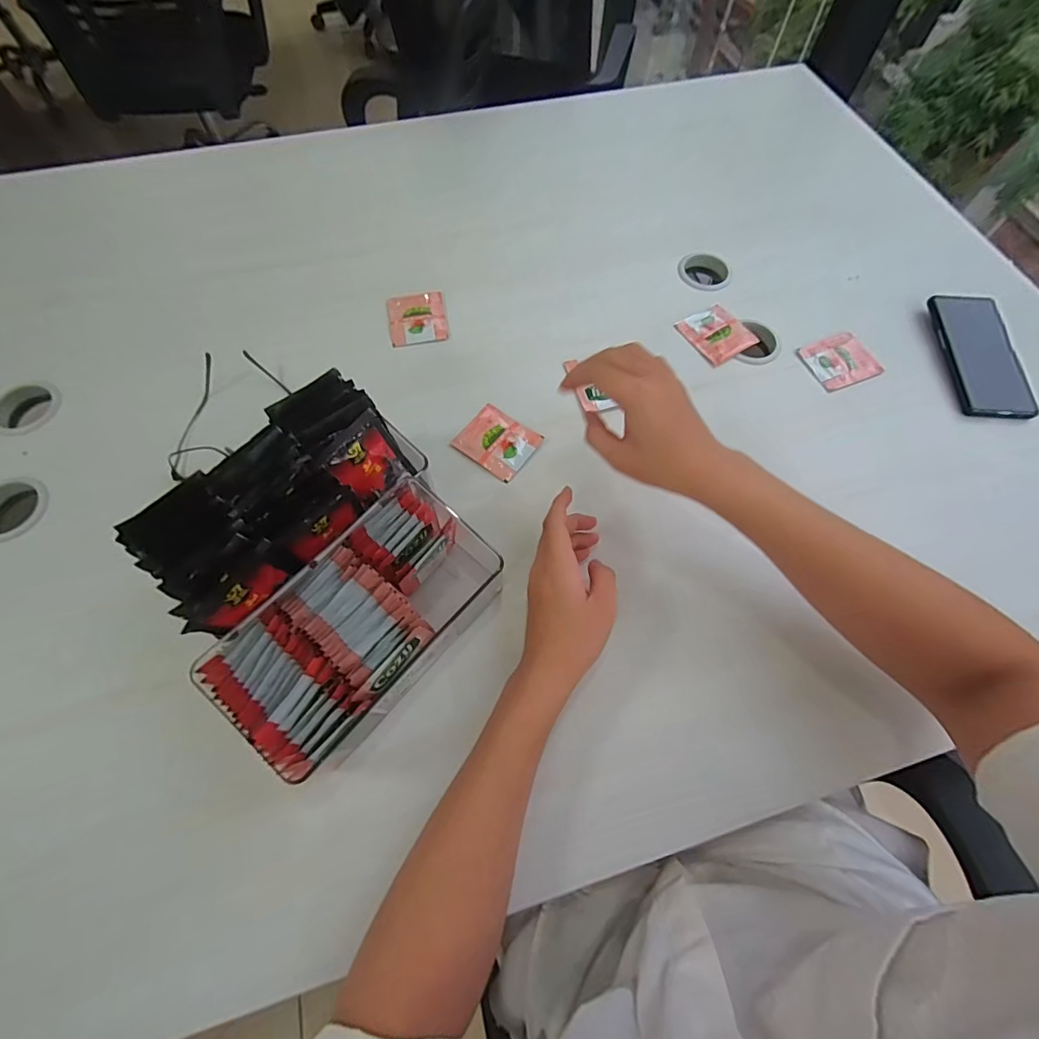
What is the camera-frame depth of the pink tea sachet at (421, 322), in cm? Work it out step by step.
Edges: (388, 324), (446, 315)
Physical span parallel to the image plane ≈ 7.0 cm
Apparent span = √((446 - 388)² + (324 - 315)²) = 59 px
Focal length ≈ 460 px
Distance = focal length × physical span / apparent span = 460 × 7.0 / 59 = 54.6 cm
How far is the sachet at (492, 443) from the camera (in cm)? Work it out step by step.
Edges: (469, 422), (526, 463)
Physical span parallel to the image plane ≈ 7.3 cm
Apparent span = √((526 - 469)² + (463 - 422)²) = 70 px
Distance = focal length × physical span / apparent span = 460 × 7.3 / 70 = 48.0 cm
